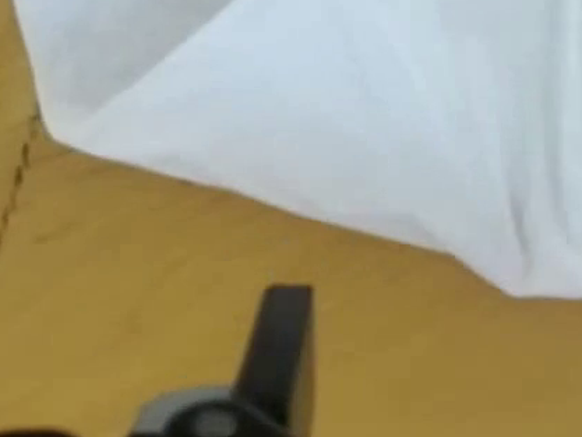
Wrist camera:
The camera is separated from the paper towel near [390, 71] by 0.22 meters.
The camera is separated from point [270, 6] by 0.22 meters.
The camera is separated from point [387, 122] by 0.23 meters.
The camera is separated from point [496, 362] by 0.25 meters.
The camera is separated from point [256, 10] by 0.22 meters.
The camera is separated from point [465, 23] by 0.22 meters.
